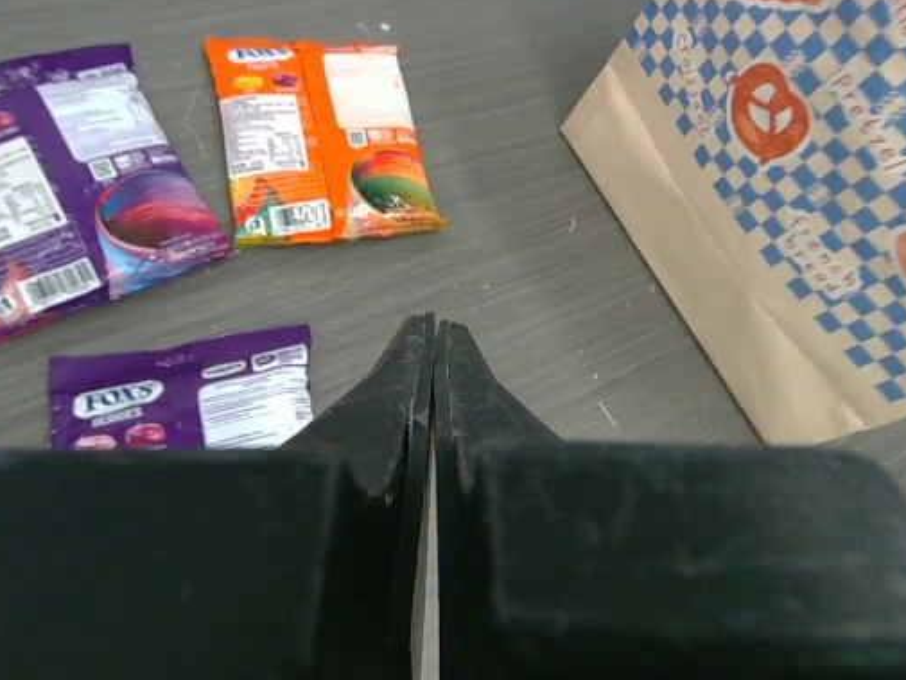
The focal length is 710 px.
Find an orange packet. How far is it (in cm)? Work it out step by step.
Pixel: (278, 187)
Opposite edges: (225, 146), (314, 132)
Apparent size = √((314 − 225)² + (146 − 132)²) = 90 px
Actual size ≈ 5.6 cm
Depth = focal length × actual size ÷ apparent size = 710 × 5.6 ÷ 90 = 44.2 cm
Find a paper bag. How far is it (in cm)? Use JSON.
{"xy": [792, 133], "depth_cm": 36.7}
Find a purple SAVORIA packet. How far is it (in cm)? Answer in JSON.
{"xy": [70, 209], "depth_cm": 38.2}
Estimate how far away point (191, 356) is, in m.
0.380
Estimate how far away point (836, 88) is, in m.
0.336
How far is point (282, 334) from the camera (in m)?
0.392
